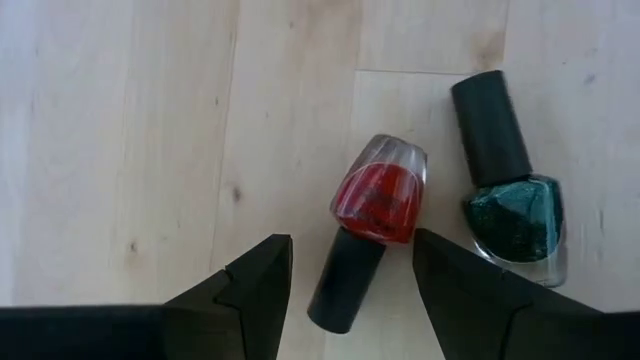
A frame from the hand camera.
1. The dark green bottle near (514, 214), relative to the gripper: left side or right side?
right
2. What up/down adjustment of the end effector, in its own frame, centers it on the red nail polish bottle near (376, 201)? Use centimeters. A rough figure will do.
2 centimeters up
